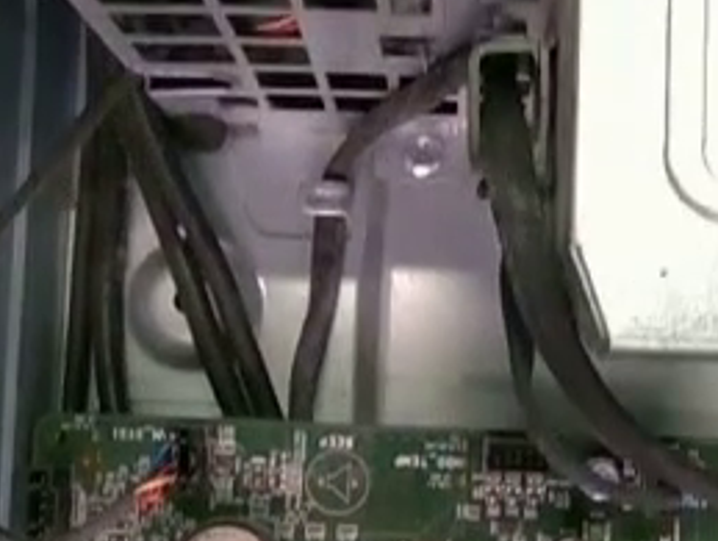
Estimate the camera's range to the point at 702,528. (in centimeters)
20.4 centimeters.
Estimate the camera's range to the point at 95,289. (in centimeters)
23.3 centimeters.
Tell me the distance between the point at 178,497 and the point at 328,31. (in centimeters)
9.2 centimeters.
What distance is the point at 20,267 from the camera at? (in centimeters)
21.3 centimeters.
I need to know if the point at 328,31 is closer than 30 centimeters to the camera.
Yes.
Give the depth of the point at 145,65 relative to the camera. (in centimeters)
20.4 centimeters.
